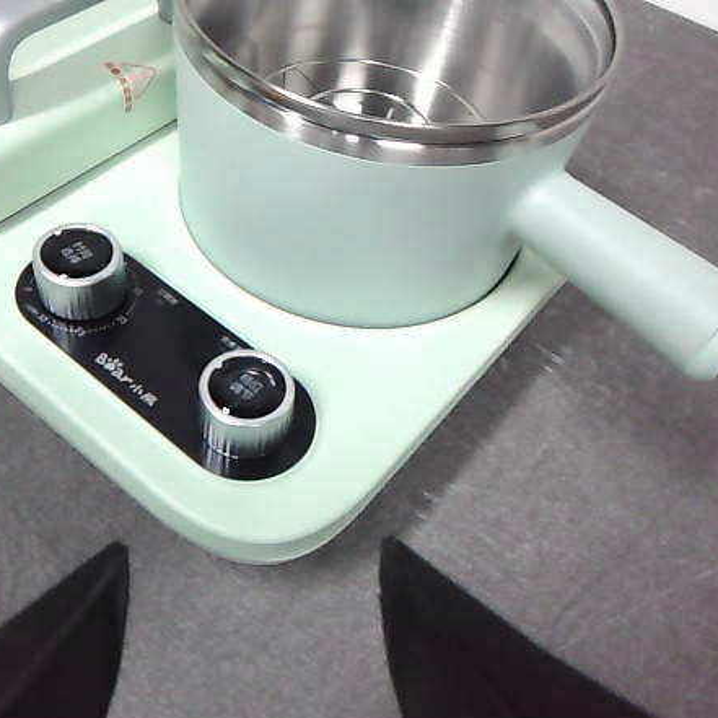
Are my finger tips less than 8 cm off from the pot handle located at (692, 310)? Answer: Nope.
